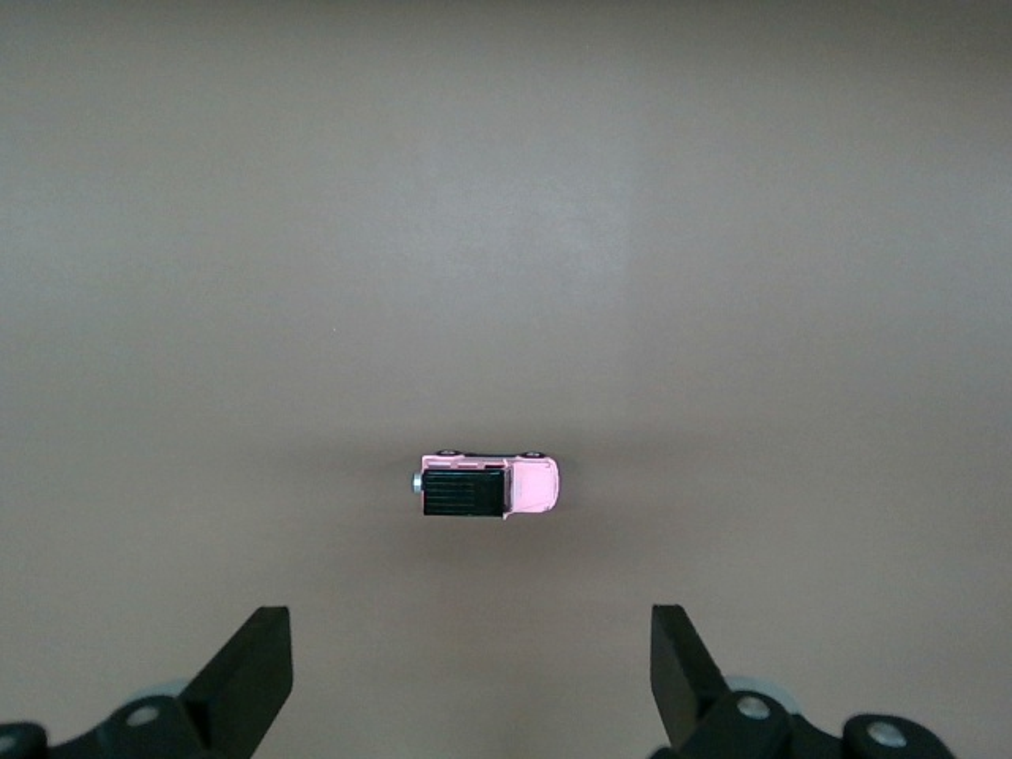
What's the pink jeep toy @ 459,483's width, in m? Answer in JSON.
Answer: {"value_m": 0.054}
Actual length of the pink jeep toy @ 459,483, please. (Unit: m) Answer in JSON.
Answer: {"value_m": 0.132}
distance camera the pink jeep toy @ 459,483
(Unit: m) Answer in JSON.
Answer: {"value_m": 0.538}
